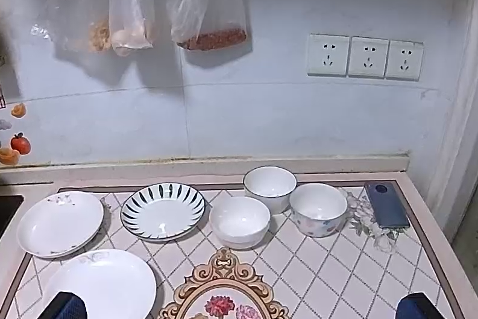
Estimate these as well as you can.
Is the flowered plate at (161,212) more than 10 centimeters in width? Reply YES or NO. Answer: YES.
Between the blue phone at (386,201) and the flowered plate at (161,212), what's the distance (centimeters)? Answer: 49.6 centimeters.
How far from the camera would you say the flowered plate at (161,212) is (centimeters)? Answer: 78.3 centimeters.
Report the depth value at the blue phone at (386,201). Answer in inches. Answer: 31.3 inches.
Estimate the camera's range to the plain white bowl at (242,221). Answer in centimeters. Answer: 72.8 centimeters.
